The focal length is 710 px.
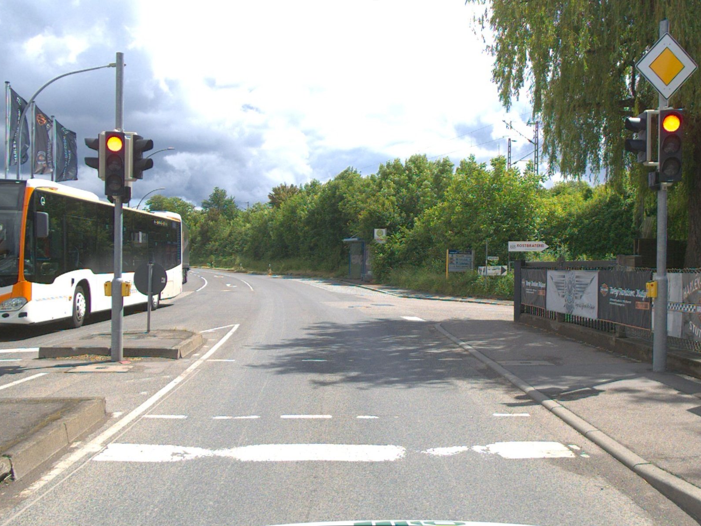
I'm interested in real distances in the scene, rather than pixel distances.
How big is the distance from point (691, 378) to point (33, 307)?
37.2ft

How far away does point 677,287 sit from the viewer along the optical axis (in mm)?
9210

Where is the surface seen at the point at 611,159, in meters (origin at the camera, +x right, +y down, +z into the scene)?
(7.21, -2.72, 19.33)

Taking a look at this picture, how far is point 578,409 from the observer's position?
22.6ft

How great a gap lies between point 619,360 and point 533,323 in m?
5.82

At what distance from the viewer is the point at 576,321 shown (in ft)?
46.5

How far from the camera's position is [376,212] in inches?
1824

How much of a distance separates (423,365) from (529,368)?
60.9 inches

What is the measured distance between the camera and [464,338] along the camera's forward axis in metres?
13.3

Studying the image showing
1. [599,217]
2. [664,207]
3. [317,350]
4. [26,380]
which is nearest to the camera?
[26,380]

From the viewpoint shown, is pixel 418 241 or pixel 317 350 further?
pixel 418 241

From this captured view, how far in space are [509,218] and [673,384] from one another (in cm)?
2914

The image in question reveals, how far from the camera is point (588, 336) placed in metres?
12.3

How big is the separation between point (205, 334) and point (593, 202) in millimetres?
27833

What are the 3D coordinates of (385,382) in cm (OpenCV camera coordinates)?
(44, 142, 886)

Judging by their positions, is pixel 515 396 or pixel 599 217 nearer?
pixel 515 396

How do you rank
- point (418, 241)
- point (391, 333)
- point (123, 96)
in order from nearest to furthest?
point (123, 96), point (391, 333), point (418, 241)

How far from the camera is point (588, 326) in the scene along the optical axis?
12.8 m

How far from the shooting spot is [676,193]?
1898 cm

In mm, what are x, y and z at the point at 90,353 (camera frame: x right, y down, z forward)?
(-3823, 1271, 10520)

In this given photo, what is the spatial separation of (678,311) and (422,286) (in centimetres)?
2858

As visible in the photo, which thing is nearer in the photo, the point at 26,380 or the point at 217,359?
the point at 26,380

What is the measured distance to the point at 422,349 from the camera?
1192 centimetres
